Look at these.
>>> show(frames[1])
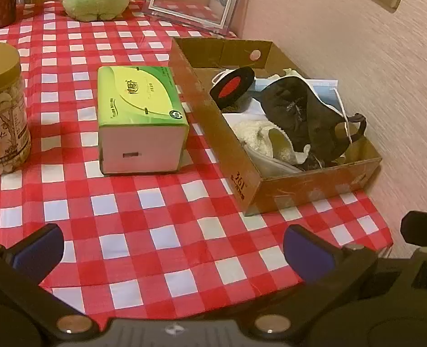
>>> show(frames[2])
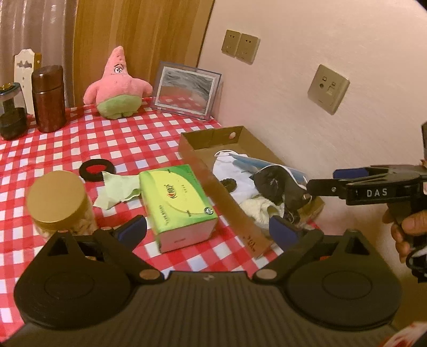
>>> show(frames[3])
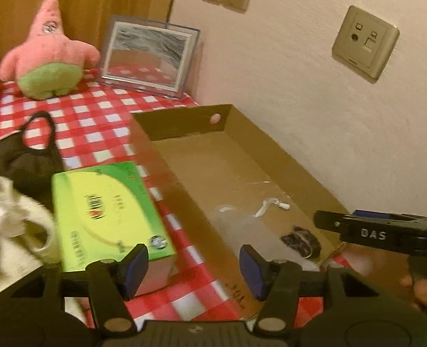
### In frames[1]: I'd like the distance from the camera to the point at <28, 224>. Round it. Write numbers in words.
thirty-one centimetres

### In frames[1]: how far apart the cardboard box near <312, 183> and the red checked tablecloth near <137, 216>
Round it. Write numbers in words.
twenty-one centimetres

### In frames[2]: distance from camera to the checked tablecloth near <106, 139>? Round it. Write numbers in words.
fifty centimetres

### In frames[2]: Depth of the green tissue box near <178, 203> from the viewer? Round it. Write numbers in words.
thirty centimetres

